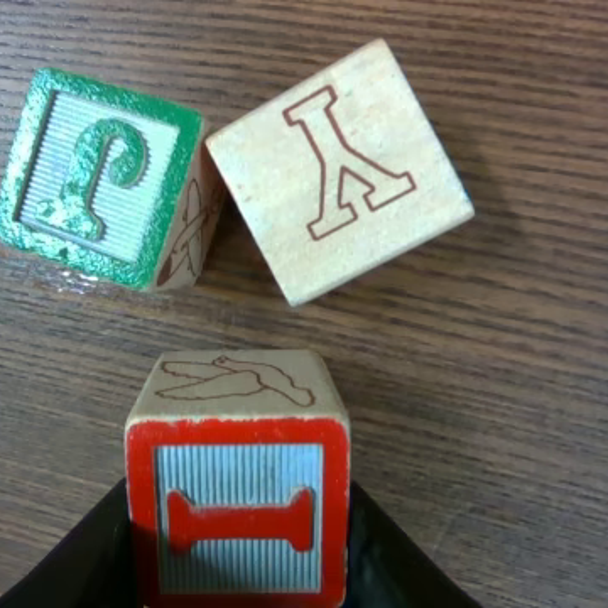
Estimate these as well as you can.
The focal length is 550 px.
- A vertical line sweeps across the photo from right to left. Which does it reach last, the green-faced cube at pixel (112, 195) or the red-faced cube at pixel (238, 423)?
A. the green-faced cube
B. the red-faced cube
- A
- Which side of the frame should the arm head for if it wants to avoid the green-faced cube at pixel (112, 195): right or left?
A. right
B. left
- A
